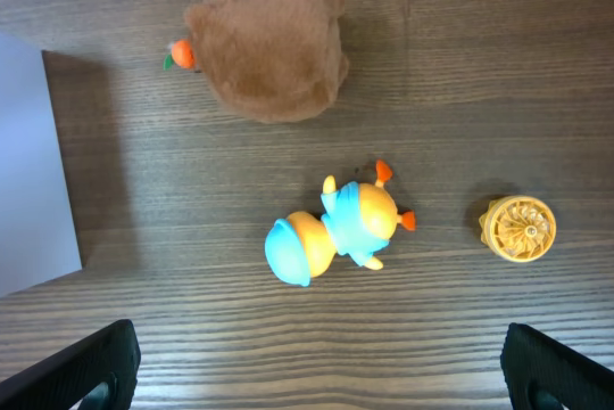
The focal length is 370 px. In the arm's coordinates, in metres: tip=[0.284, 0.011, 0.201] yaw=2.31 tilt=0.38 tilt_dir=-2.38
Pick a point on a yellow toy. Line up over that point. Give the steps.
Yellow toy: at (353, 231)
Spot straight below the gripper: (325, 239)
Offset right in the image ≈ 0.020 m
Offset up in the image ≈ 0.007 m
Image right, in the arm's axes = (cos(yaw), sin(yaw)) = (cos(2.31), sin(2.31)) = (-0.674, 0.739)
Image up, in the arm's axes = (-sin(yaw), cos(yaw)) = (-0.739, -0.674)
Move = offset right × image right + offset up × image up = 0.020 × (-0.674, 0.739) + 0.007 × (-0.739, -0.674) = (-0.019, 0.010) m
New position = tip + move = (0.284, 0.011) + (-0.019, 0.010) = (0.265, 0.021) m
Distance to move = √((-0.019)² + 0.010²) = 0.021 m
Lined up to begin with (within 0.02 m)? 0.021 ≥ 0.02, so no
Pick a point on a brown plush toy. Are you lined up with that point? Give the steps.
Brown plush toy: at (272, 62)
Spot straight below the gripper: (325, 239)
Offset right in the image ≈ -0.032 m
Offset up in the image ≈ 0.112 m
Image right, in the arm's axes = (cos(yaw), sin(yaw)) = (cos(2.31), sin(2.31)) = (-0.674, 0.739)
Image up, in the arm's axes = (-sin(yaw), cos(yaw)) = (-0.739, -0.674)
Move = offset right × image right + offset up × image up = -0.032 × (-0.674, 0.739) + 0.112 × (-0.739, -0.674) = (-0.061, -0.099) m
New position = tip + move = (0.284, 0.011) + (-0.061, -0.099) = (0.223, -0.088) m
Distance to move = √((-0.061)² + (-0.099)²) = 0.116 m
Lined up (within 0.02 m)? 0.116 ≥ 0.02, so no
